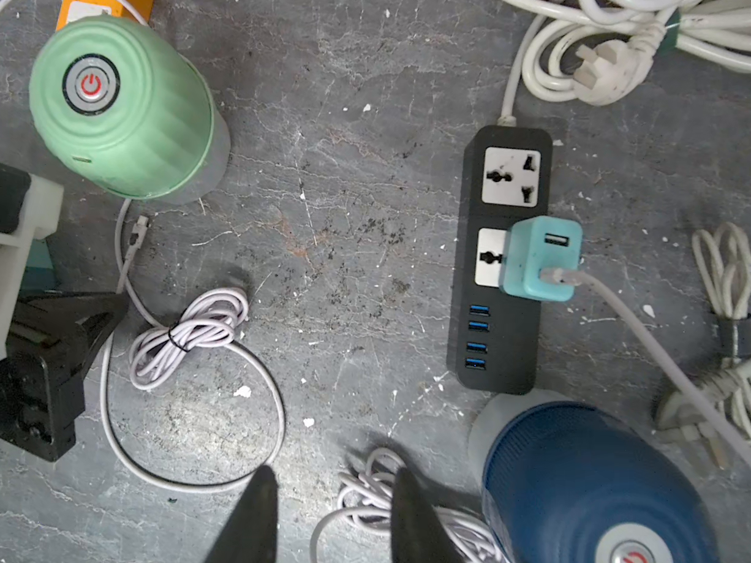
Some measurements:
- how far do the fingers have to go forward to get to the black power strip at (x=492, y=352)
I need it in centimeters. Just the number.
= 14.2
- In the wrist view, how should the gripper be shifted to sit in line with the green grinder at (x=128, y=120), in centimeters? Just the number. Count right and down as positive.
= [-10.4, -5.1]
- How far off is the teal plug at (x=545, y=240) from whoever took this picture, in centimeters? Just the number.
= 21.8
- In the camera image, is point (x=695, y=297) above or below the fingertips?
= above
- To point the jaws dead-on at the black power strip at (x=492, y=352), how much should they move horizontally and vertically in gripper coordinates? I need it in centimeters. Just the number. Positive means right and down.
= [9.5, 8.1]
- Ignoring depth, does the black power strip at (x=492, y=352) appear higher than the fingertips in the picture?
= yes
